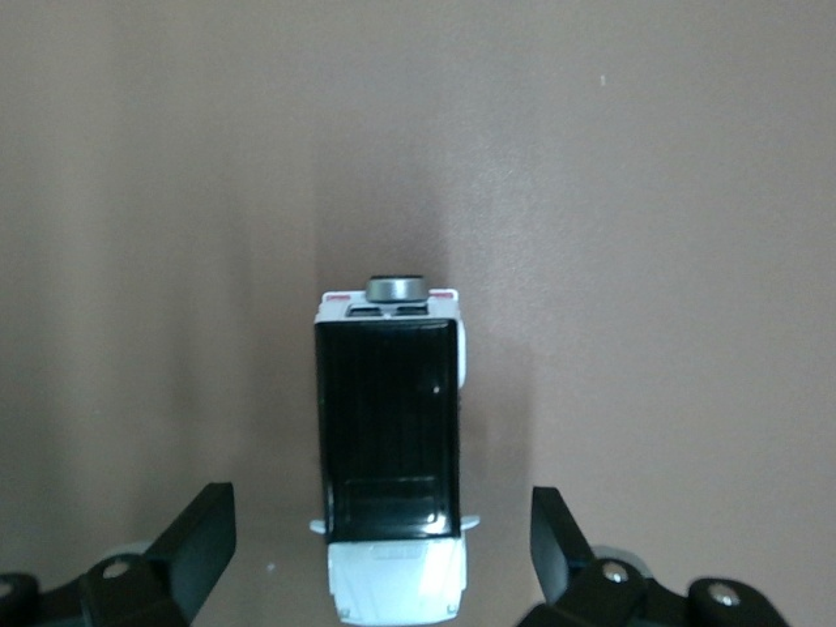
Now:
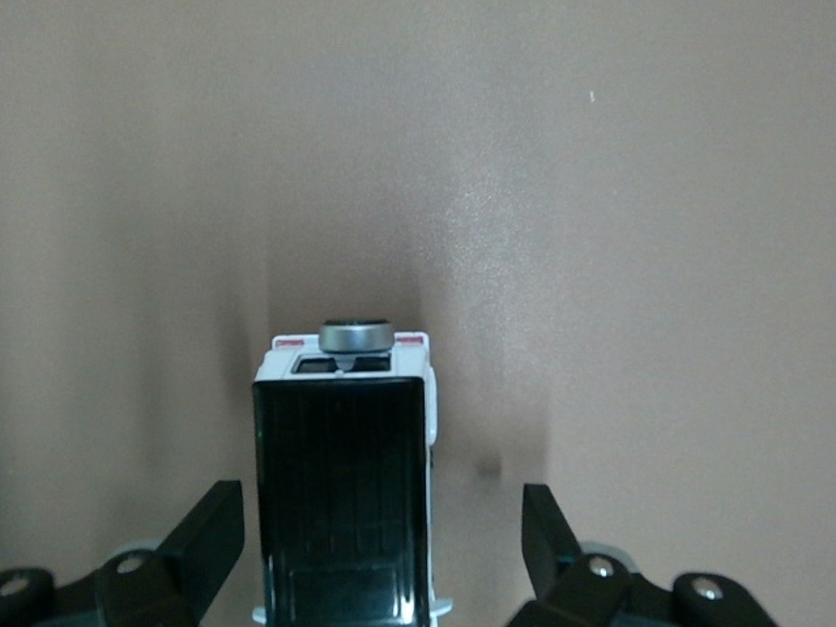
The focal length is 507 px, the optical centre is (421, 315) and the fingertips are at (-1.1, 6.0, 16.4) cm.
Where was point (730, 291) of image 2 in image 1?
[729, 256]
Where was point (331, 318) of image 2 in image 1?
[374, 274]
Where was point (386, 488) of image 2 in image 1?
[425, 413]
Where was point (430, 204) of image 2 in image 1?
[458, 178]
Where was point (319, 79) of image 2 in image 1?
[360, 67]
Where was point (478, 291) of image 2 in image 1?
[500, 255]
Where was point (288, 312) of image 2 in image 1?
[333, 273]
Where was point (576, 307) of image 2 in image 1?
[586, 271]
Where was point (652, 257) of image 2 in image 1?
[656, 225]
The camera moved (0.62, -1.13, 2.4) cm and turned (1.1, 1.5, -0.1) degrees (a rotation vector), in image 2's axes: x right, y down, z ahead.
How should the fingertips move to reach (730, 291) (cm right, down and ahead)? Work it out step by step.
Match in image 1: (729, 256)
Lens distortion: small
With the camera's turn undone = (729, 256) rotated by (-1.1, -1.5, 0.1) degrees = (711, 267)
Shift in y = 267 - 291 = -24 px
Pixels from centre = 267 - 315 = -48 px
Depth = (focal length × move down - pixels from centre × move ahead) / shift = (507 × (-1.13) - (-48) × 2.4) / (-24) = (-572.91 - (-115.2)) / (-24) = -457.71 / (-24) = 19.1 cm
Right of the camera ≈ 11.8 cm
Down from the camera ≈ -0.9 cm
From the fingertips = (right, down, depth) - fingertips = (11.8, -0.9, 19.1) - (-1.1, 6.0, 16.4) = (12.9, -6.9, 2.7) cm
Is that point where the fingertips would close? no
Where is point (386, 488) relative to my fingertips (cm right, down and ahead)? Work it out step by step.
Match in image 1: (425, 413)
Lens distortion: small
With the camera's turn undone = (425, 413) rotated by (-1.1, -1.5, 0.1) degrees = (412, 423)
Shift in y = 423 - 488 = -65 px
Pixels from centre = 423 - 315 = 108 px
Depth = (focal length × move down - pixels from centre × move ahead) / shift = (507 × (-1.13) - 108 × 2.4) / (-65) = (-572.91 - 259.2) / (-65) = -832.11 / (-65) = 12.8 cm
Right of the camera = (x - centre x) × depth / focal length = (386 - 421) × 12.8 / 507 = -0.9 cm
Down from the camera = (y - centre y) × depth / focal length = (488 - 315) × 12.8 / 507 = 4.4 cm
From the fingertips = (right, down, depth) - fingertips = (-0.9, 4.4, 12.8) - (-1.1, 6.0, 16.4) = (0.2, -1.6, -3.6) cm
Is that point where the fingertips would close? no
